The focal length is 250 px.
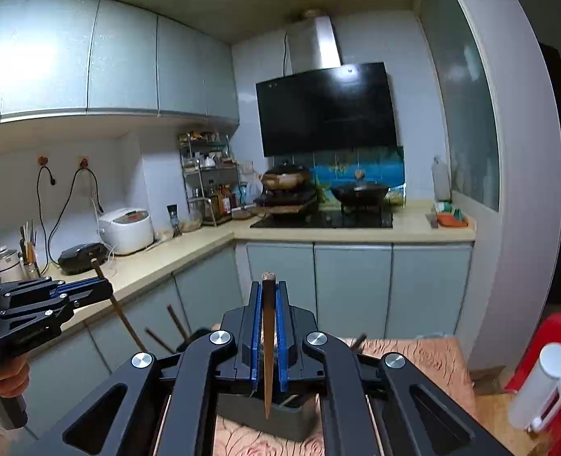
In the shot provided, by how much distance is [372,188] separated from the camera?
1.152 meters

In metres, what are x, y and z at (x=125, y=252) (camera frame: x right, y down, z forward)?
(-0.755, 0.117, 1.051)

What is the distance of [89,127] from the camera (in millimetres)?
868

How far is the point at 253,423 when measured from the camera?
31.9 cm

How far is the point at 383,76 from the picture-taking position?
3.841 ft

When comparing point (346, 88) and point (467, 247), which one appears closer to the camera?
point (467, 247)

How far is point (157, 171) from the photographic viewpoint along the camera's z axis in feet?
4.235

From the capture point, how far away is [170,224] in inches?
53.99

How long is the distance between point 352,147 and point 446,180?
1.971 feet

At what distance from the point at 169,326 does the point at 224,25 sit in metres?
1.828

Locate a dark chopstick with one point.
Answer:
(268, 349)

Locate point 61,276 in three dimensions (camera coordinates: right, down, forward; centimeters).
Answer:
(-102.5, 22.7, 82.2)

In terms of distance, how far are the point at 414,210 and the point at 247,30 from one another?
167.5cm

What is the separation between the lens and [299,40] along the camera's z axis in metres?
1.318

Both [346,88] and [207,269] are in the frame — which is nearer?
[207,269]

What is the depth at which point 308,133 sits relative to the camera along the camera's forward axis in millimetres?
1454

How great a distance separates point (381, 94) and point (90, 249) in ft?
5.611

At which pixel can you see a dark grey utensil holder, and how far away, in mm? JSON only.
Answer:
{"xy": [283, 419], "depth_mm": 281}

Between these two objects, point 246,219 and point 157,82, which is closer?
point 157,82
